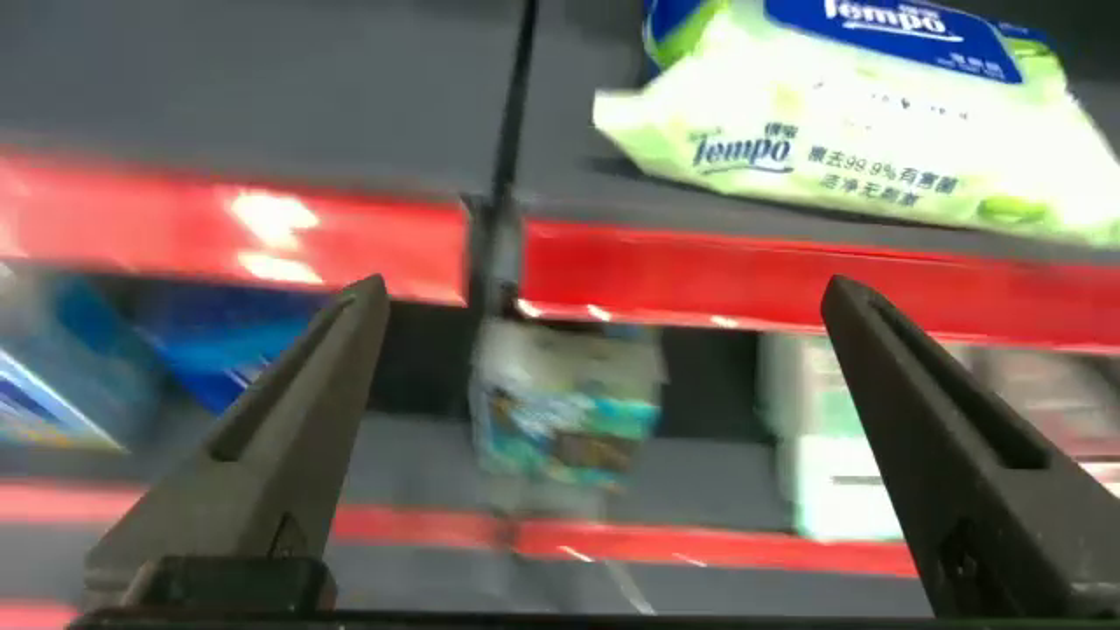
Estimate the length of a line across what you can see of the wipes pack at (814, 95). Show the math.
Real span: about 16.1 cm
Endpoints: (657, 74), (1102, 136)
Span in the image = sqrt((1102 - 657)^2 + (136 - 74)^2) = 449 px
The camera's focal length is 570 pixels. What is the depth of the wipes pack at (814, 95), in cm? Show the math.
Distance = focal length * real span / span in the image = 570 * 16.1 / 449 = 20.4 cm
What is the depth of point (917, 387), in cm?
9.1
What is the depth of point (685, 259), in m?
0.227
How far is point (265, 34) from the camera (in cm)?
27.3
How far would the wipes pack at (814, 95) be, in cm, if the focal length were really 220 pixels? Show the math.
Distance = focal length * real span / span in the image = 220 * 16.1 / 449 = 7.9 cm
